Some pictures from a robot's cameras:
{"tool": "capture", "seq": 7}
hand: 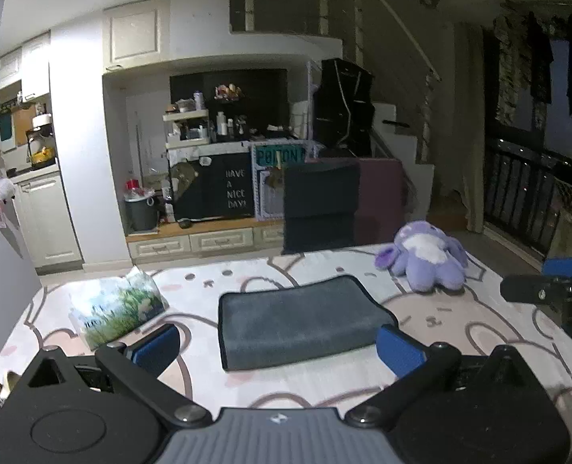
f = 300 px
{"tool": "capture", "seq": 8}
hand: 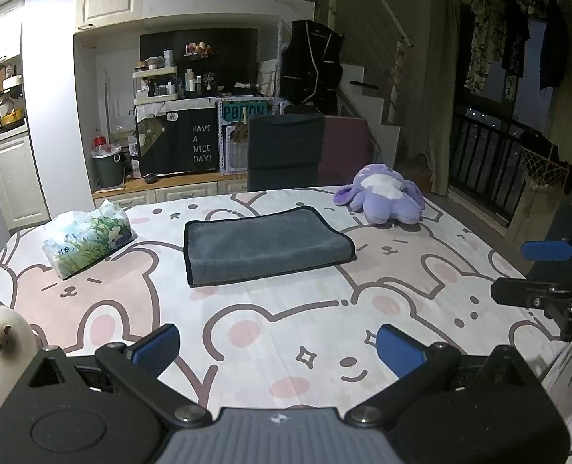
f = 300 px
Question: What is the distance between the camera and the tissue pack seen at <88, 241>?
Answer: 0.46 metres.

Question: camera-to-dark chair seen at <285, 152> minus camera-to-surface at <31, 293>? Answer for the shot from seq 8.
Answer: 1.01 metres.

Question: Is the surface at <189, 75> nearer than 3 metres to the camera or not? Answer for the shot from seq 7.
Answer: Yes.

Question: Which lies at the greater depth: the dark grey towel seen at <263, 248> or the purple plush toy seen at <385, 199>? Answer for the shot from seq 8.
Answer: The purple plush toy.

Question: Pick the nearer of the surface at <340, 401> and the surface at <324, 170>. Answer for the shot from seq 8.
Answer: The surface at <340, 401>.

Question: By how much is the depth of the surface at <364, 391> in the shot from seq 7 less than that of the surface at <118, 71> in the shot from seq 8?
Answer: 1.53 metres.

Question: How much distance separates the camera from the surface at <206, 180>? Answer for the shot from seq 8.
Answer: 2.23 metres.

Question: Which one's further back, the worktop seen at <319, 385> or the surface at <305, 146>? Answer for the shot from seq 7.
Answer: The surface at <305, 146>.

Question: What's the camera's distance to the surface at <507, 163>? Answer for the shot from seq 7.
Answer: 2.36 metres.

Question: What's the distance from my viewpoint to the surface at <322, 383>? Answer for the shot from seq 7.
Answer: 0.40 metres.

